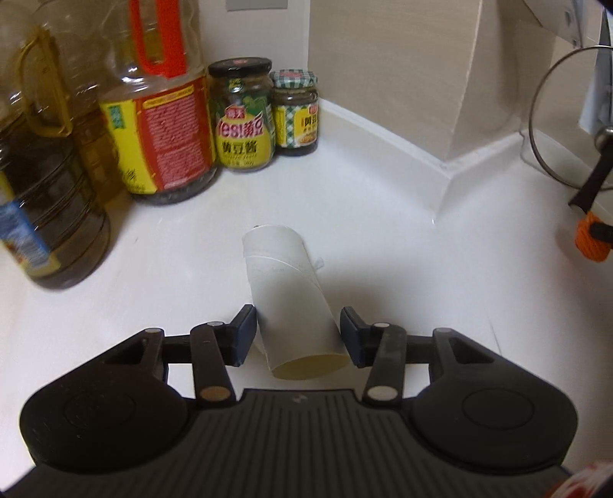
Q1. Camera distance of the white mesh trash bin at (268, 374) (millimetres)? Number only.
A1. Not in the image.

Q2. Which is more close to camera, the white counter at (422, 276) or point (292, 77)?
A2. white counter at (422, 276)

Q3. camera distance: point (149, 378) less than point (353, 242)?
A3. Yes.

